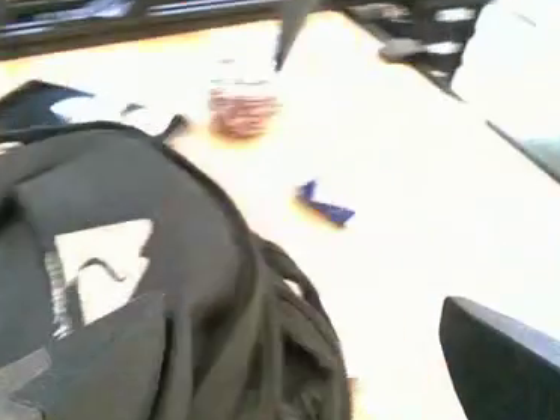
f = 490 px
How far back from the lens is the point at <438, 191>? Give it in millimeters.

Around 392 millimeters.

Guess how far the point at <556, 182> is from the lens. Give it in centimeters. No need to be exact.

Roughly 42 centimeters from the viewpoint.

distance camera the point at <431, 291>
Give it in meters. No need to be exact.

Somewhere near 0.32 meters.

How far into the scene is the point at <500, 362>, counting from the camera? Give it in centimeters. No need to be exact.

Roughly 8 centimeters.

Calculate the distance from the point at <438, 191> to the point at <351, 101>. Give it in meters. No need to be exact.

0.14 meters or so.

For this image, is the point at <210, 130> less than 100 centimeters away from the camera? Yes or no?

Yes.

